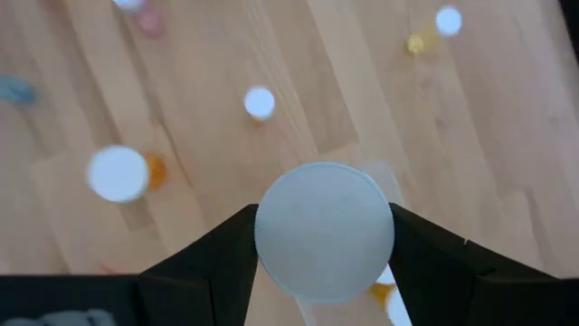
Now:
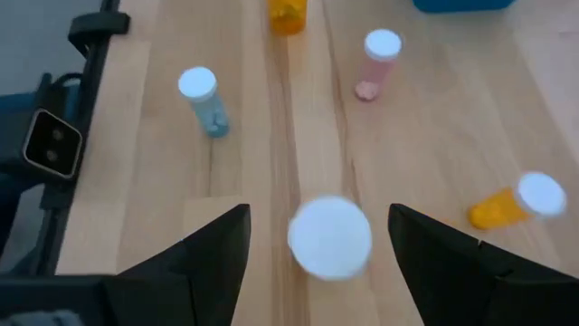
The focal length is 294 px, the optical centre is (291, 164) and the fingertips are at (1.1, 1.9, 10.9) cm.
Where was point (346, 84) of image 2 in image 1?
[130, 20]
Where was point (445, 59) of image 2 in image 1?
out of view
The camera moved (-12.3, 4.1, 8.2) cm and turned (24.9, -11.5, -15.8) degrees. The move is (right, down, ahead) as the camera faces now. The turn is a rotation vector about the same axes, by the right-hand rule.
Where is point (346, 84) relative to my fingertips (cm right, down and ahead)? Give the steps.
Same point in image 1: (130, 20)
Lens distortion: small
Corrected for the turn = (130, 20) rotated by (-24.9, 11.5, 15.8) degrees = (234, 138)
Parallax in x = 234 - 346 = -112 px
Pixels from centre = 234 - 291 = -57 px
Depth = (focal length * move right - pixels from centre * move ahead) / parallax = (294 * (-12.3) - (-57) * 8.2) / (-112) = (-3616.2 - (-467.4)) / (-112) = -3148.8 / (-112) = 28.1 cm
Right of the camera = (x - centre x) * depth / focal length = (346 - 291) * 28.1 / 294 = 5.3 cm
Down from the camera = (y - centre y) * depth / focal length = (84 - 164) * 28.1 / 294 = -7.6 cm
From the fingertips = (right, down, depth) - fingertips = (5.3, -7.6, 28.1) - (1.1, 1.9, 10.9) = (4.2, -9.5, 17.2) cm
Is that point where the fingertips would close? no
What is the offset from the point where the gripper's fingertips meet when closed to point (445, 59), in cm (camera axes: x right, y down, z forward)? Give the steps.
Same point in image 1: out of view, so can't triangulate
Estimated depth: about 28.8 cm
Right of the camera: about 15.3 cm
Down from the camera: about -10.4 cm
From the fingertips = (right, down, depth) - fingertips = (15.3, -10.4, 28.8) - (1.1, 1.9, 10.9) = (14.2, -12.3, 17.9) cm
Is that point where the fingertips would close? no
